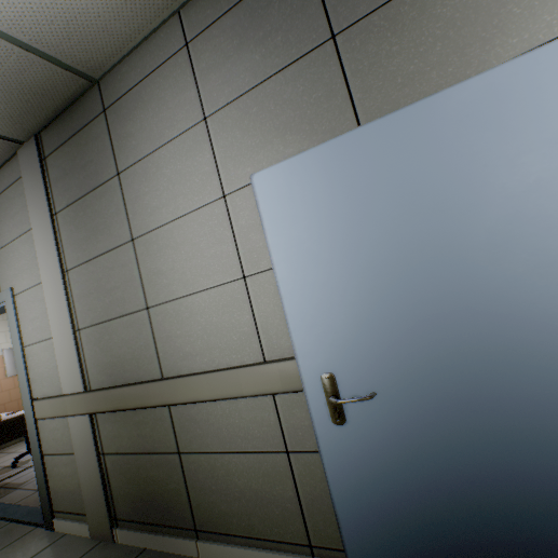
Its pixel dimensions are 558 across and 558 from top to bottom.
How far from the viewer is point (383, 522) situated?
4.74ft

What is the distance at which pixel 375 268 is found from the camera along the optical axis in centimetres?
144

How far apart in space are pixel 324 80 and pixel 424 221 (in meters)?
0.88

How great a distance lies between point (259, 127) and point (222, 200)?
442mm

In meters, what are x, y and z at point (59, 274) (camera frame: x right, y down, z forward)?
(-1.77, -0.04, 2.71)

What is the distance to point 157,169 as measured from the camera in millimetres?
2221

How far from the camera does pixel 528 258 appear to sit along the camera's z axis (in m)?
1.24

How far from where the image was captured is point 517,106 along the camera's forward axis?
125 centimetres

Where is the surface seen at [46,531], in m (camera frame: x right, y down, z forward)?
(-2.04, 2.22, 2.94)

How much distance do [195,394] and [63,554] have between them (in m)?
1.84

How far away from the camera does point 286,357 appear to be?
5.92 ft

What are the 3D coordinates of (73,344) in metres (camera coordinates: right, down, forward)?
(-1.63, 0.52, 2.66)

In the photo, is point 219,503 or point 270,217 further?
point 219,503

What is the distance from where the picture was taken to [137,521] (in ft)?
8.05

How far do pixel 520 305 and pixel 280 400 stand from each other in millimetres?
1194

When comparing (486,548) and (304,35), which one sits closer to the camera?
(486,548)

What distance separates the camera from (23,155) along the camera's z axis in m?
2.89

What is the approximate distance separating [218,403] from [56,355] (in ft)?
5.39

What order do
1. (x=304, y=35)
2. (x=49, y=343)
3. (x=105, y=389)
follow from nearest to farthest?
(x=304, y=35), (x=105, y=389), (x=49, y=343)

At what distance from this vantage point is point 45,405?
285cm

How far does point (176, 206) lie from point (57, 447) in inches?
94.3

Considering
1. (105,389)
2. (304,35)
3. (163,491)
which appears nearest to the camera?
(304,35)
